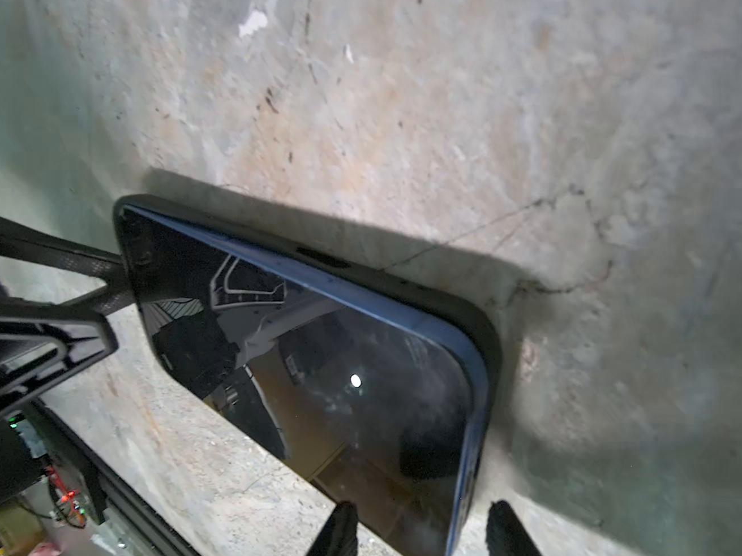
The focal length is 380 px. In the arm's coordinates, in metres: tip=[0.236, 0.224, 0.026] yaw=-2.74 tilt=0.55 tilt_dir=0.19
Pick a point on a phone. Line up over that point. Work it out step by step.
Phone: at (345, 362)
Spot straight below the gripper: (431, 498)
Gap right in the picture ≈ -0.026 m
Gap up in the picture ≈ 0.032 m
Picture right, in the arm's axes = (cos(yaw), sin(yaw)) = (cos(-2.74), sin(-2.74)) = (-0.920, -0.391)
Picture up, in the arm's axes = (-sin(yaw), cos(yaw)) = (0.391, -0.920)
Move = gap right * picture right + gap up * picture up = -0.026 * (-0.920, -0.391) + 0.032 * (0.391, -0.920) = (0.036, -0.019) m
Target = tip + move = (0.236, 0.224) + (0.036, -0.019) = (0.272, 0.205) m
Distance to move = sqrt(0.036^2 + (-0.019)^2) = 0.041 m
Lined up before the move (within 0.02 m)? 0.041 >= 0.02, so no
